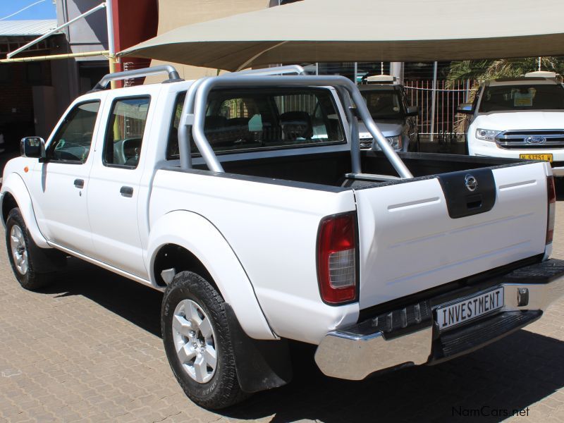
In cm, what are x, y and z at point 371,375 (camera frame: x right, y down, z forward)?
(40, 74, 291)

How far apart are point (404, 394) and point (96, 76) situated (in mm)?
17141

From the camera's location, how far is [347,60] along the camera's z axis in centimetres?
1031

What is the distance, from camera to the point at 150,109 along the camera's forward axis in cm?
416

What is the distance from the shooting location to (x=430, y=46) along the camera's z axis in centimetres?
859

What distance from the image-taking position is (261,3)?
49.0ft

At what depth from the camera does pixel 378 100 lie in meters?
12.8

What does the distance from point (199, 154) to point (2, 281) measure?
130 inches

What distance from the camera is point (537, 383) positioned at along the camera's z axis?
3908 millimetres

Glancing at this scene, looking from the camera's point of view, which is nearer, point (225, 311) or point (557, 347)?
point (225, 311)

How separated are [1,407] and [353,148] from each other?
296cm

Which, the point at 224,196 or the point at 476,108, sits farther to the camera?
the point at 476,108

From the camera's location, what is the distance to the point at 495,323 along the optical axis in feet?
11.2

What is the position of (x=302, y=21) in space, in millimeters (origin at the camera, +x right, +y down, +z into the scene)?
(240, -2267, 7688)

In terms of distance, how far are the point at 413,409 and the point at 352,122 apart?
210 centimetres

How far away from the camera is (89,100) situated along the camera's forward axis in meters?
4.98

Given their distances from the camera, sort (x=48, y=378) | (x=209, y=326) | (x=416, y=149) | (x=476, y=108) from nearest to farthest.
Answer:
1. (x=209, y=326)
2. (x=48, y=378)
3. (x=476, y=108)
4. (x=416, y=149)

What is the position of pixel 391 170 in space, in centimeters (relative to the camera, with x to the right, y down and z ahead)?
(83, -31, 486)

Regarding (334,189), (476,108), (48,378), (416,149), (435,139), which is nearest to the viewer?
(334,189)

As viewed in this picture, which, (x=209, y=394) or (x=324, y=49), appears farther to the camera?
(x=324, y=49)

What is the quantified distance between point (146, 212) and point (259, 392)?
1.29 metres

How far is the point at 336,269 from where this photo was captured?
9.37ft

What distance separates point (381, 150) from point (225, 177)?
6.82 ft
